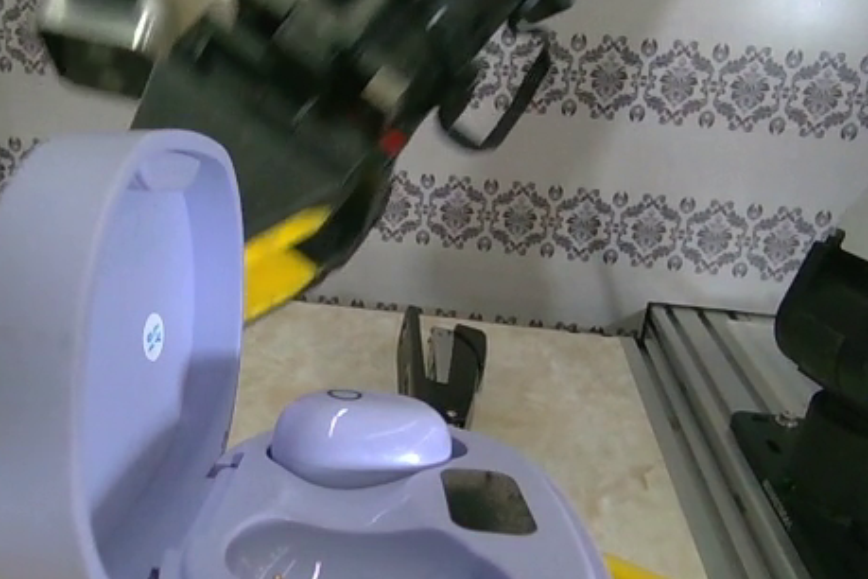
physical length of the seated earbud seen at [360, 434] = 2cm
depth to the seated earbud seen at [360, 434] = 8cm
